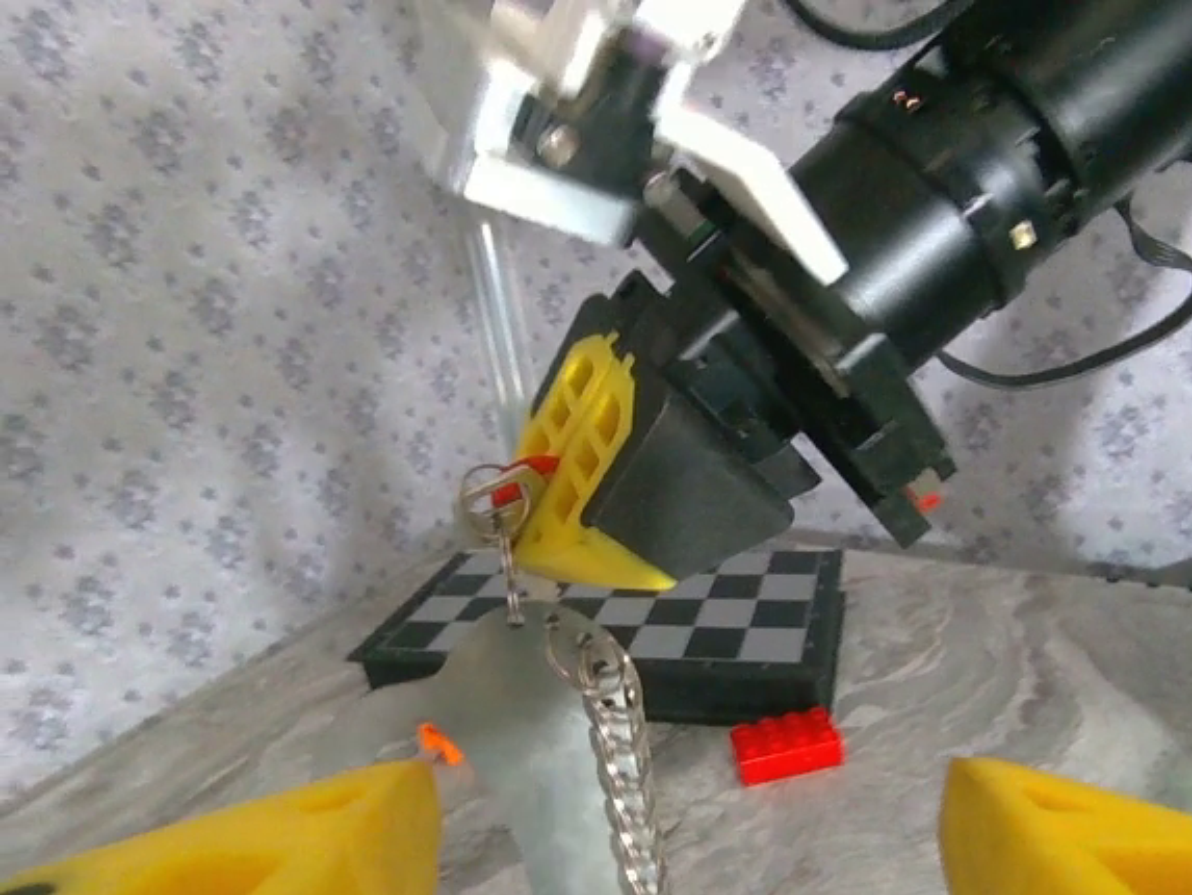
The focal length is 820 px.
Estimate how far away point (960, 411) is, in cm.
74.3
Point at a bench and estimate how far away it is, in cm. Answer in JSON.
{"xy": [937, 687], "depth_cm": 55.3}
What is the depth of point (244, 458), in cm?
72.0
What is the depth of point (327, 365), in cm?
78.6
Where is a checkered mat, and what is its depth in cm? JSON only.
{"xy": [687, 625], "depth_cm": 59.3}
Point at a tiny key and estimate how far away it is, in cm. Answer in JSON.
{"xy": [514, 500], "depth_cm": 20.2}
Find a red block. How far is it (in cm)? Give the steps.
Position in the image: (787, 744)
Opposite edges: (735, 758), (840, 733)
Apparent span = sqrt((840 - 735)**2 + (758 - 733)**2) = 108 px
Actual span ~ 6.5 cm
Distance = focal length * actual span / apparent span = 820 * 6.5 / 108 = 49.4 cm
